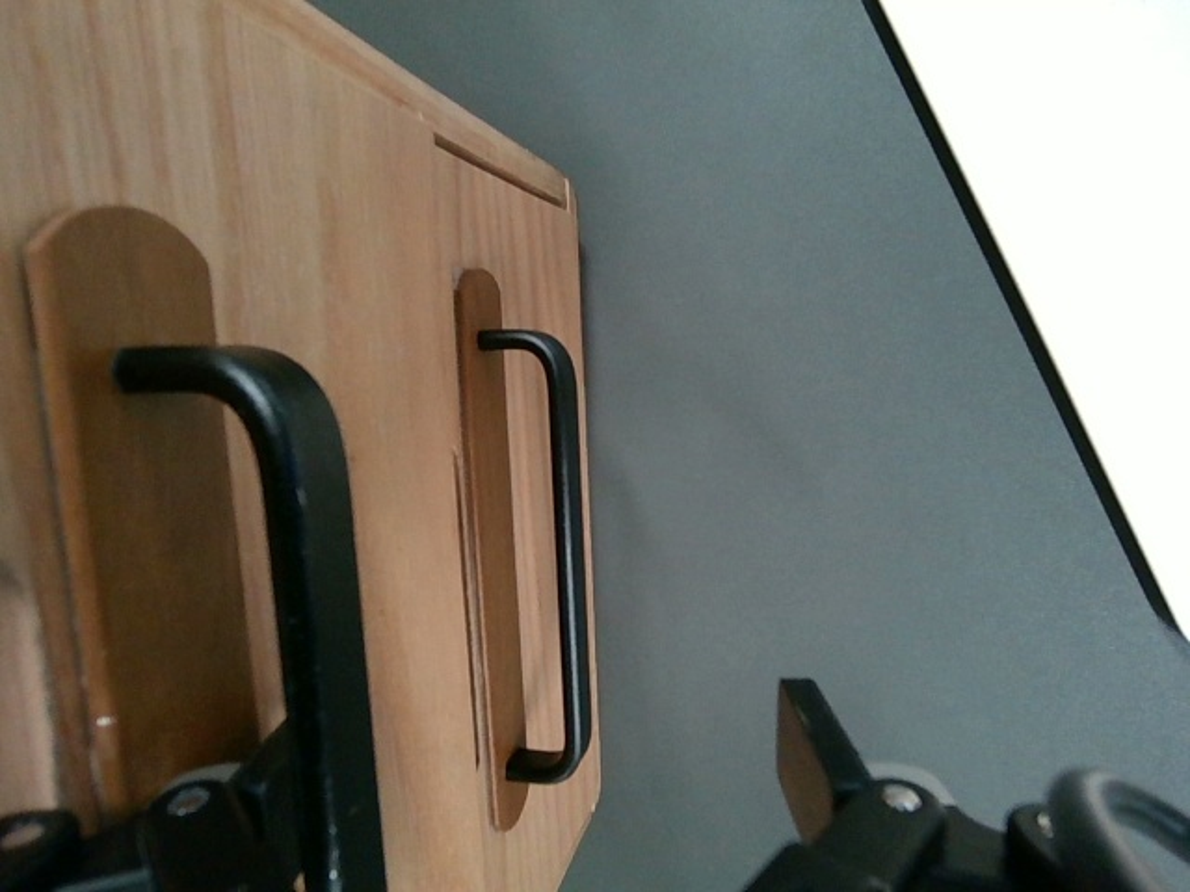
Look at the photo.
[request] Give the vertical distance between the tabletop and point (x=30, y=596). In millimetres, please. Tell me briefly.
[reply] It's 291 millimeters up.
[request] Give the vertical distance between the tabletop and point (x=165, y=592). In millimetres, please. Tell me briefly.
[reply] It's 272 millimeters up.
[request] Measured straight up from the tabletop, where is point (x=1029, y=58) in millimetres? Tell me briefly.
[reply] Its height is 0 millimeters.
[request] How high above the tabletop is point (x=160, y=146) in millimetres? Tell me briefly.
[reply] Its height is 257 millimeters.
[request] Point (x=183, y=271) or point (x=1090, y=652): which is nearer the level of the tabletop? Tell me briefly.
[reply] Point (x=1090, y=652) is lower.
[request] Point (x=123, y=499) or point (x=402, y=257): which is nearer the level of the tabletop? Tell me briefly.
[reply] It's point (x=402, y=257).
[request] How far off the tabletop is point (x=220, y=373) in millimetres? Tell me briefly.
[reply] It's 277 millimeters up.
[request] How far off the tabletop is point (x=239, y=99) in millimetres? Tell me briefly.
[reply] Its height is 236 millimeters.
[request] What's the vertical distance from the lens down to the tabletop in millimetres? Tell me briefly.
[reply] The camera is at 358 millimeters.
